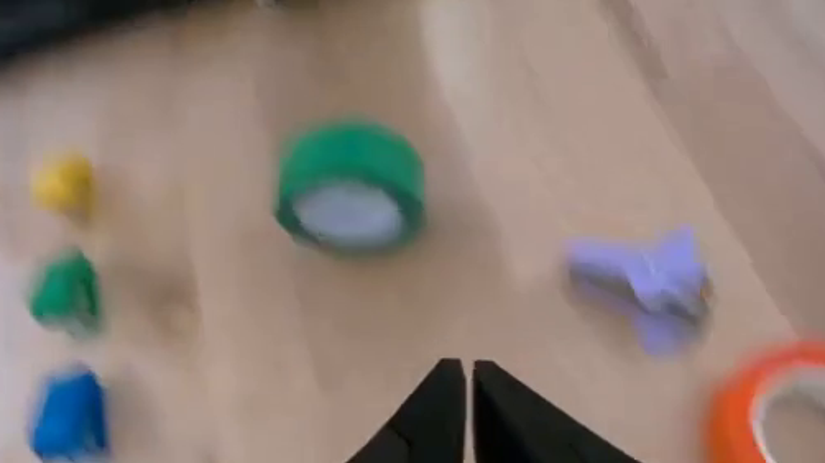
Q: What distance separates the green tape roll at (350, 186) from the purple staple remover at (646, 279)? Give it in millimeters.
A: 112 mm
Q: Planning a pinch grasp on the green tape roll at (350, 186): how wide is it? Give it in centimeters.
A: 5.5 cm
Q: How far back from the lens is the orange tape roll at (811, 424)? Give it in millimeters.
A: 191 mm
